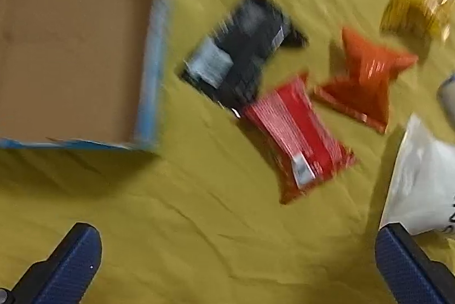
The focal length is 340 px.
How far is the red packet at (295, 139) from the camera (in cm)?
31.4
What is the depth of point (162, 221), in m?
0.289
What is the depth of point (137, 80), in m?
0.302
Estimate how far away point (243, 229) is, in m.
0.294
